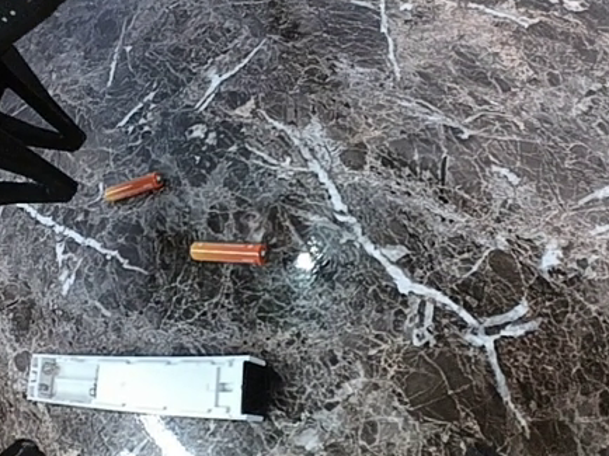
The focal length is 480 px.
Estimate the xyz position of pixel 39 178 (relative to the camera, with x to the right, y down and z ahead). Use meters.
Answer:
(-0.136, -0.026, 0.221)

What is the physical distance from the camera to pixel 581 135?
0.216 metres

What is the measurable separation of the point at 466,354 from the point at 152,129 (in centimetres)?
25.1

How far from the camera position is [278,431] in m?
0.212

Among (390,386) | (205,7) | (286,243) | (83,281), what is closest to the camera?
(390,386)

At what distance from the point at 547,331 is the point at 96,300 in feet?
0.834

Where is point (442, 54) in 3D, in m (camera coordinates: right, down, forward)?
(0.083, -0.101, 0.263)

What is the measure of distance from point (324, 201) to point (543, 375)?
0.454ft

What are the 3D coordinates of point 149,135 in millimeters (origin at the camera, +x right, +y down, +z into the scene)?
(-108, -66, 321)

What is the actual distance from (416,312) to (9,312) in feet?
0.941

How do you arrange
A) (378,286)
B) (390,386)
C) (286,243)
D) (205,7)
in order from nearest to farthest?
(390,386) → (378,286) → (286,243) → (205,7)

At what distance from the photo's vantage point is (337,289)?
0.756 ft

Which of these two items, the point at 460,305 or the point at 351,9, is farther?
the point at 351,9

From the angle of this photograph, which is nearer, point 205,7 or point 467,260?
point 467,260

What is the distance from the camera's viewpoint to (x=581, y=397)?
0.173 meters

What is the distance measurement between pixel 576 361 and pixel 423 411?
2.78 inches

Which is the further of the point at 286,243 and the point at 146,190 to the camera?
the point at 146,190

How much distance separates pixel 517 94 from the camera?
237 mm

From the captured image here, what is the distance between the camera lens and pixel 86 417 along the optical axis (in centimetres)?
24.9

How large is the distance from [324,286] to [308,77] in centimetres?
13.5

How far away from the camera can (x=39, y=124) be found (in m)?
0.387

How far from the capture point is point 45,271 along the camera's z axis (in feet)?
1.008

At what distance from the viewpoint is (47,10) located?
158mm
